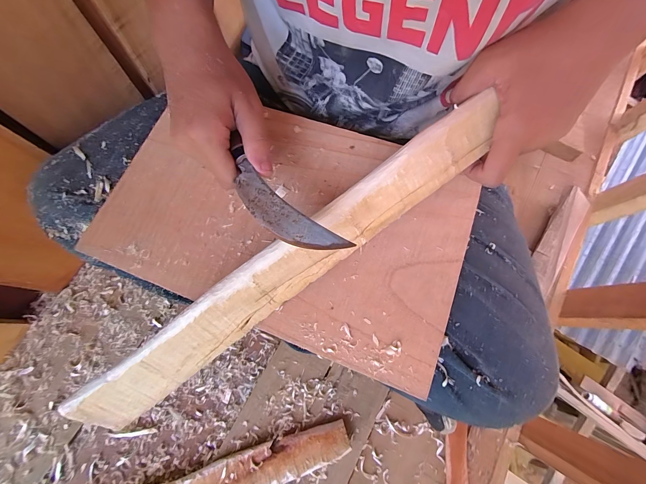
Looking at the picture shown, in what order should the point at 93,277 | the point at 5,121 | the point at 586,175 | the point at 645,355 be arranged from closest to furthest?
the point at 5,121 < the point at 93,277 < the point at 586,175 < the point at 645,355

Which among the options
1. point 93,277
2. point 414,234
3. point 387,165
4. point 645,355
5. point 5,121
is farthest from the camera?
point 645,355

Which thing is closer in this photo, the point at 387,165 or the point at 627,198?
the point at 387,165

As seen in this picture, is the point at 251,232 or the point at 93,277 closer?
the point at 251,232

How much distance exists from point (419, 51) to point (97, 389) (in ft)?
1.173

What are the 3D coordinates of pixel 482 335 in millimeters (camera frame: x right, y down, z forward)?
(131, 77, 239)

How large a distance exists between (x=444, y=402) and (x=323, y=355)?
0.113m

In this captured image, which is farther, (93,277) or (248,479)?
(93,277)

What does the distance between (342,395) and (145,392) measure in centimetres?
28.8

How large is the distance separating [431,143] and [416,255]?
0.092m

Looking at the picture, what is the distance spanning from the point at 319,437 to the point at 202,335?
0.915 ft

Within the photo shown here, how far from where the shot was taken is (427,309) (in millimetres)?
236

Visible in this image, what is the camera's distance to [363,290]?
24.3 cm

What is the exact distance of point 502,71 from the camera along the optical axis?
215mm

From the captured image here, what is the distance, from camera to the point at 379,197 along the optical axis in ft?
0.753

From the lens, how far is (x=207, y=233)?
26.6 cm

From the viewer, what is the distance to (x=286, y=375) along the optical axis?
0.431 meters

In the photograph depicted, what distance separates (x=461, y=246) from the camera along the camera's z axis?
24.9 centimetres

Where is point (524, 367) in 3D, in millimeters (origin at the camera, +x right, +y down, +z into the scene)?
(156, 97, 225)

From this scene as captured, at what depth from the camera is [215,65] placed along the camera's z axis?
0.214 m

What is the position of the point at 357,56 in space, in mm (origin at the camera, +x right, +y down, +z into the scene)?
(32, -172, 271)

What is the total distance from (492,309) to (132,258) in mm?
317

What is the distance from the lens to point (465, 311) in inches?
9.94
